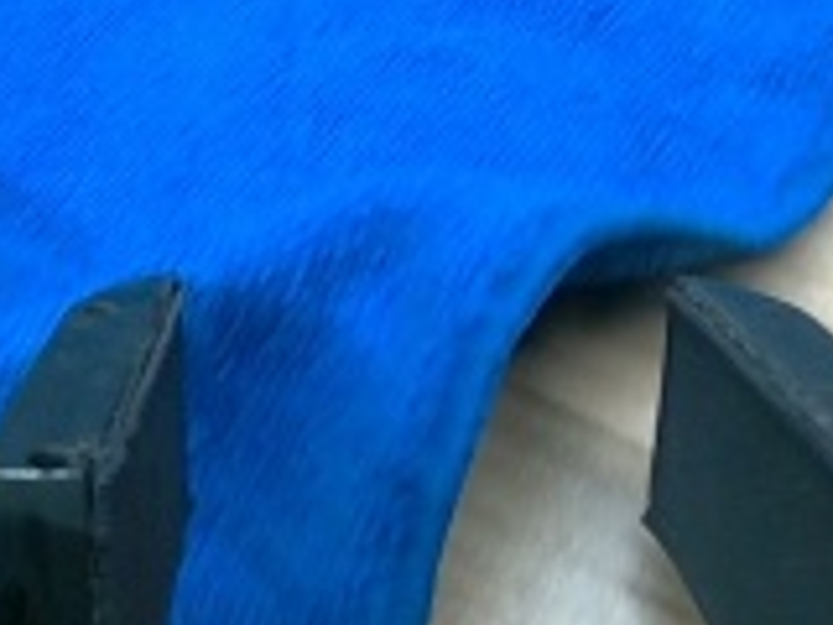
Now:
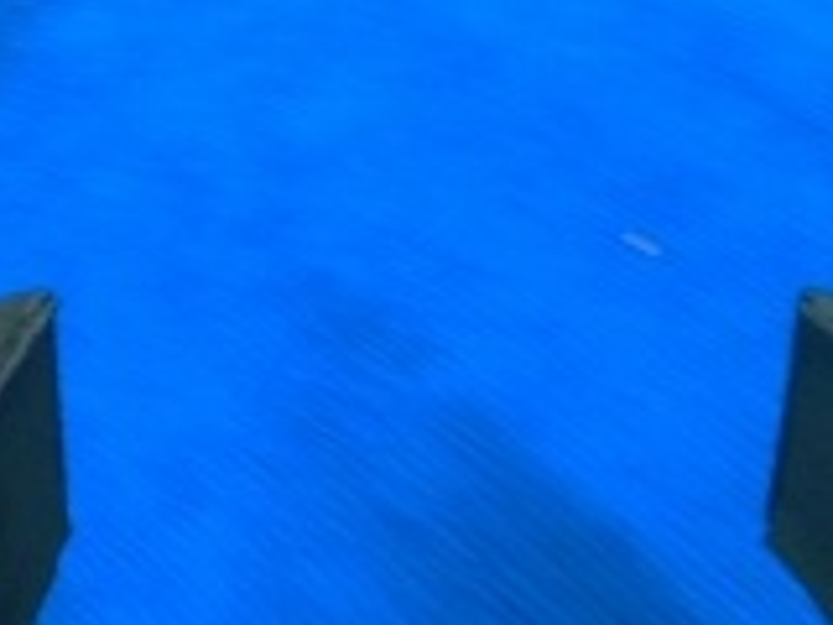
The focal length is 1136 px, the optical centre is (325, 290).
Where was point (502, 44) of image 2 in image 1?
out of view
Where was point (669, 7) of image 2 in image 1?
out of view
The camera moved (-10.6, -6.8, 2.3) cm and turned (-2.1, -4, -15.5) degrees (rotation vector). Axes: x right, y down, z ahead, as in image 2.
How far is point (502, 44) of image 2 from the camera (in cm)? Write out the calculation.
In image 1: out of view, so can't triangulate
Depth by eye ~ 18.6 cm
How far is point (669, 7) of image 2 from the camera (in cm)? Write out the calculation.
In image 1: out of view, so can't triangulate
Depth by eye ~ 18.5 cm
